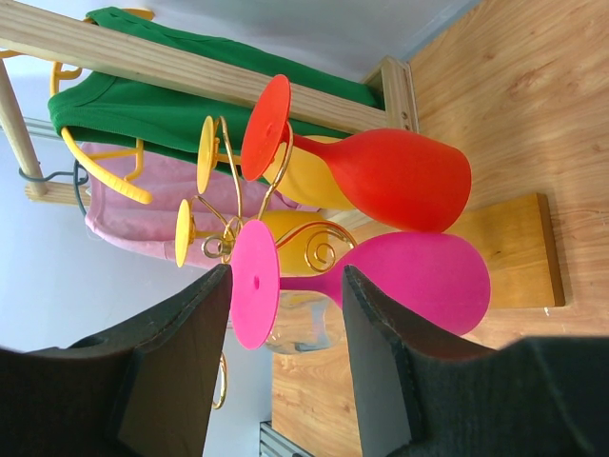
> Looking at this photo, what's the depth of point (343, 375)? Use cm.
Looks like 69.8 centimeters.
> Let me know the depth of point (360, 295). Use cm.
Depth: 11.1 centimeters.
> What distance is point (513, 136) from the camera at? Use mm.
Point (513, 136) sits about 444 millimeters away.
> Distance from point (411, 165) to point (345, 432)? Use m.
About 0.578 meters apart.
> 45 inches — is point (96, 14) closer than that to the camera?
yes
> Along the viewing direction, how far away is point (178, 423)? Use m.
It's roughly 0.086 meters from the lens.
